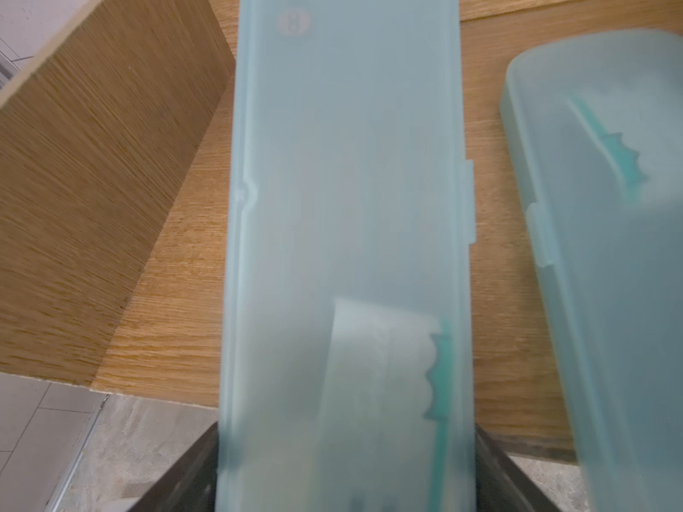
Prompt: Is the light-blue pencil case seen at column 344, row 221 less than 12 cm from where the fingers end? (Y/N)
Response: Y.

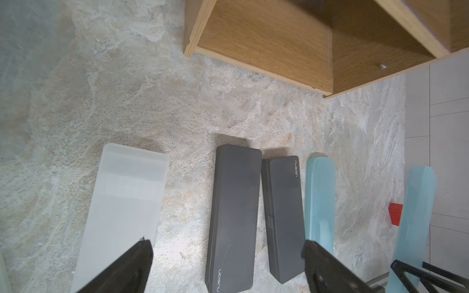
Prompt: Is the frosted whitish case seen at column 124, row 197 less than 30 cm from where the fingers end? (Y/N)
Response: Y.

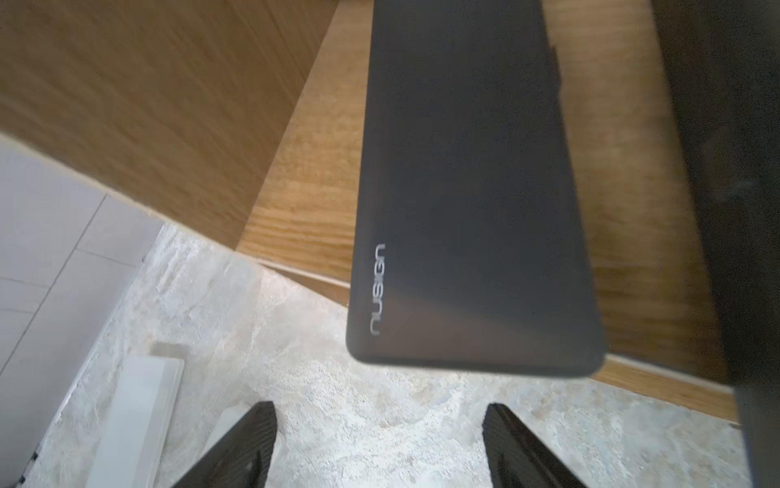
Prompt: Is the black case seen at column 464, row 190 less than 10 cm from where the fingers end? (Y/N)
Response: Y.

